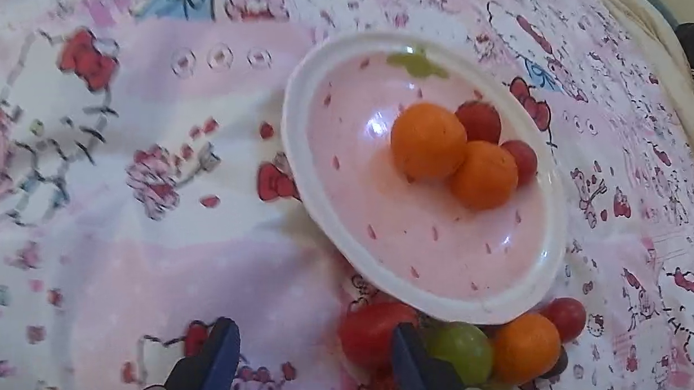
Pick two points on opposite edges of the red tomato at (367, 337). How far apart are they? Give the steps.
Actual size ≈ 3.0 cm
Endpoints: (351, 361), (393, 302)
Apparent size = √((393 − 351)² + (361 − 302)²) = 72 px
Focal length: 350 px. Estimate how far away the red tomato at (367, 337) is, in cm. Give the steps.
Depth = focal length × actual size / apparent size = 350 × 3.0 / 72 = 14.6 cm
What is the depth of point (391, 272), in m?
0.15
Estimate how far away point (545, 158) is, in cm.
21.0
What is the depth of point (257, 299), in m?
0.14
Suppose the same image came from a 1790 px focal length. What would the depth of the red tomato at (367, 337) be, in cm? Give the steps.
Depth = focal length × actual size / apparent size = 1790 × 3.0 / 72 = 74.6 cm
